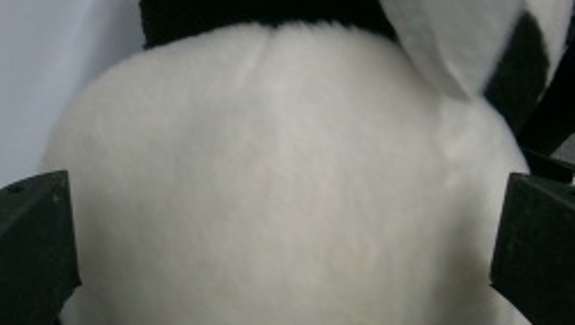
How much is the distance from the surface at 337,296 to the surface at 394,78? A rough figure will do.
Approximately 2 inches.
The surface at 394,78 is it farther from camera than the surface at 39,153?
No.
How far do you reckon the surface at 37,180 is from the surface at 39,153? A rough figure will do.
Approximately 5 inches.
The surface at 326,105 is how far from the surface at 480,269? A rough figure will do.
Approximately 2 inches.
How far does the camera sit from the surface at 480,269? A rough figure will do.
Approximately 5 inches.
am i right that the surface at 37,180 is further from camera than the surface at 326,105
No.
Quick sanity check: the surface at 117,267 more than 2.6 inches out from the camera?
Yes.
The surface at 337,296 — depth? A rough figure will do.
Approximately 5 inches.
